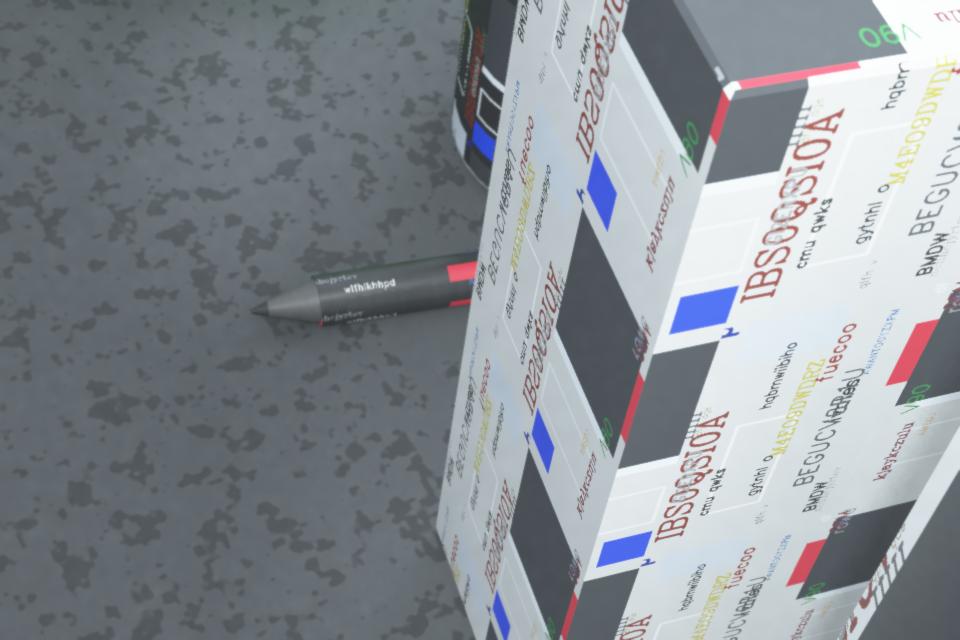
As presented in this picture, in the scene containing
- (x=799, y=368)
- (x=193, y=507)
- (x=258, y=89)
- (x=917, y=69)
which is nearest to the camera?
(x=917, y=69)

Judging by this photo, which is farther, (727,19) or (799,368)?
(799,368)

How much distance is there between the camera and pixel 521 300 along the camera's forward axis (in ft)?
0.949

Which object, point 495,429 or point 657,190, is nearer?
point 657,190

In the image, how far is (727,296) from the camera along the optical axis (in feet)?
0.754

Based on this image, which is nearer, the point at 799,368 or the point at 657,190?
the point at 657,190

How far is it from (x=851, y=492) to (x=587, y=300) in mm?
68

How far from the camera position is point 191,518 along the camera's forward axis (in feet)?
1.248

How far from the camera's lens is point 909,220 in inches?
9.03

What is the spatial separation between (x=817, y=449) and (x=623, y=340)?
49 mm

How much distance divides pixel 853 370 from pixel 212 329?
19.9 cm

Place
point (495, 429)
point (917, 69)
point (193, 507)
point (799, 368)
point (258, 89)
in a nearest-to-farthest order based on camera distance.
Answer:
point (917, 69) → point (799, 368) → point (495, 429) → point (193, 507) → point (258, 89)

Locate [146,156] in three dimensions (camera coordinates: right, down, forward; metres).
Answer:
(-0.089, -0.043, 0.447)

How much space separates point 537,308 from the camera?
28.2 cm

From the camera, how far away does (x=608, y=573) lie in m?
0.286

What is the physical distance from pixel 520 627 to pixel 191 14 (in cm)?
23.1

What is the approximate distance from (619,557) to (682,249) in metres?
0.081

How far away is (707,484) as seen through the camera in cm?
27.2

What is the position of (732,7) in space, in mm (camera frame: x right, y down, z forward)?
(31, -38, 206)

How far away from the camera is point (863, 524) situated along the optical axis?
304mm

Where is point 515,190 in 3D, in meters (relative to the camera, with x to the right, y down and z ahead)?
(0.006, -0.022, 0.281)

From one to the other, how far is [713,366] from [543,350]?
46mm

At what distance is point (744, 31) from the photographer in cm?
20.3
